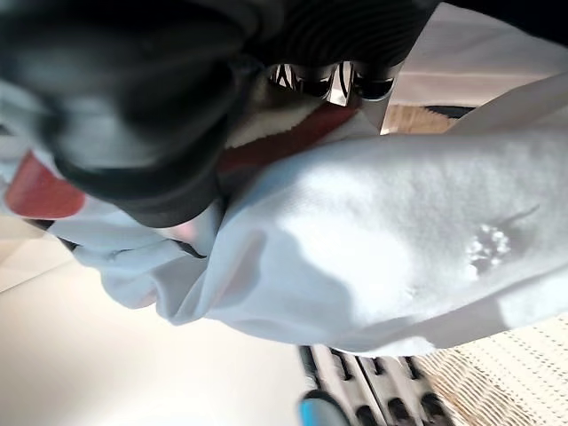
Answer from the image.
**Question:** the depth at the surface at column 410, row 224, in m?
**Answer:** About 0.08 m from the camera.

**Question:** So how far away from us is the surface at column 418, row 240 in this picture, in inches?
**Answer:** 3 in.

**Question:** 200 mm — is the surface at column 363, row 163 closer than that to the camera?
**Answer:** yes

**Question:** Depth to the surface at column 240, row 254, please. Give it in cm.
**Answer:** 8 cm.

